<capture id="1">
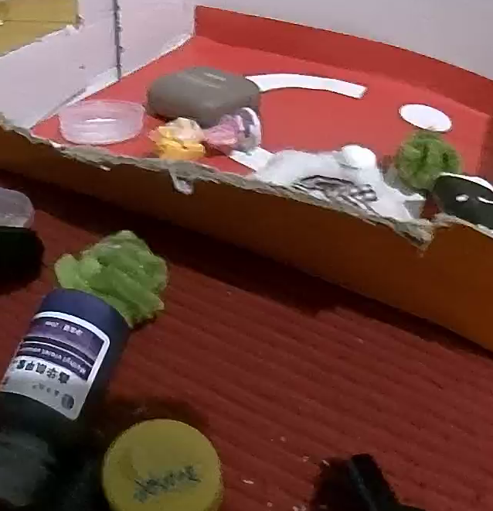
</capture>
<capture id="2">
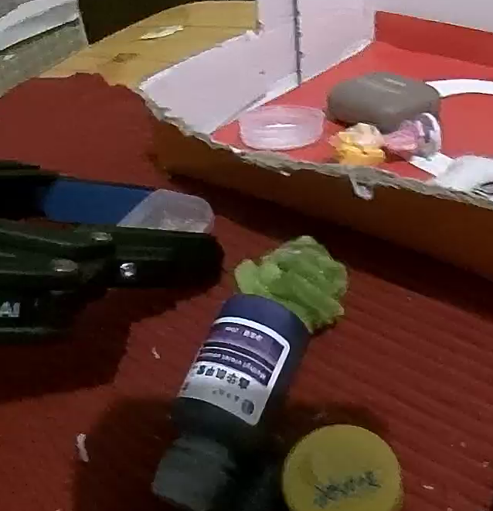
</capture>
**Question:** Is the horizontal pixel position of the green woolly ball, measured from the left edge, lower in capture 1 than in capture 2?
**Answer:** yes

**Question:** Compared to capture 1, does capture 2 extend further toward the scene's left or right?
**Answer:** left

